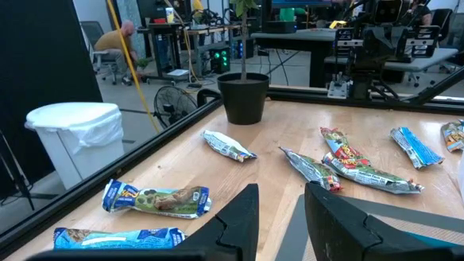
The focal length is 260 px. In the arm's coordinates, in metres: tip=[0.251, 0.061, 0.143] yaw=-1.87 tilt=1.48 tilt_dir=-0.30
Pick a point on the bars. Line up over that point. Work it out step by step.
Bars: pixel (155, 199)
Where the gripper would land: below the image
Gap right in the image ≈ -0.138 m
Gap up in the image ≈ 0.168 m
Image right, in the arm's axes = (cos(yaw), sin(yaw)) = (cos(-1.87), sin(-1.87)) = (-0.295, -0.956)
Image up, in the arm's axes = (-sin(yaw), cos(yaw)) = (0.956, -0.295)
Move = gap right × image right + gap up × image up = -0.138 × (-0.295, -0.956) + 0.168 × (0.956, -0.295) = (0.201, 0.082) m
Goal = tip + move = (0.251, 0.061) + (0.201, 0.082) = (0.452, 0.143) m
Length of the move = √(0.201² + 0.082²) = 0.217 m
Lined up before the move (within 0.02 m)? 0.217 ≥ 0.02, so no
